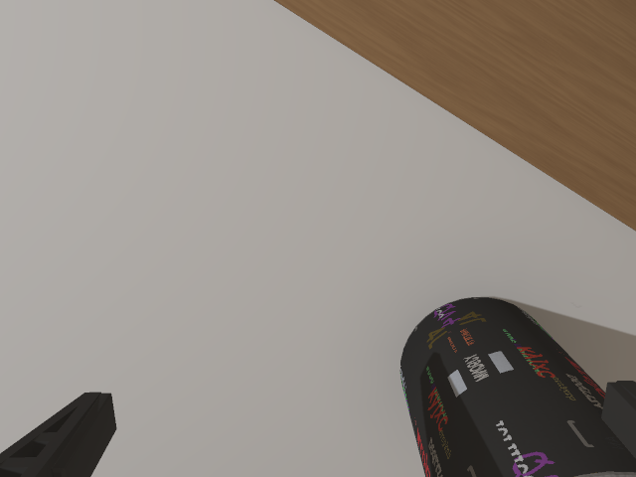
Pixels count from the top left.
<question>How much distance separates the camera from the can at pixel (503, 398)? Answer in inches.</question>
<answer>6.0</answer>
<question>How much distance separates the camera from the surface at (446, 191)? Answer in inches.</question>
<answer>8.7</answer>
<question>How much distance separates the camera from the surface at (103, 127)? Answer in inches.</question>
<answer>8.6</answer>
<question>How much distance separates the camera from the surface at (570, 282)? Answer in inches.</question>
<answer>9.0</answer>
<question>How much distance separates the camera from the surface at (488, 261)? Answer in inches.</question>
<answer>9.0</answer>
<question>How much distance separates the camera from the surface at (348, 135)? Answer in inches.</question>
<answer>8.5</answer>
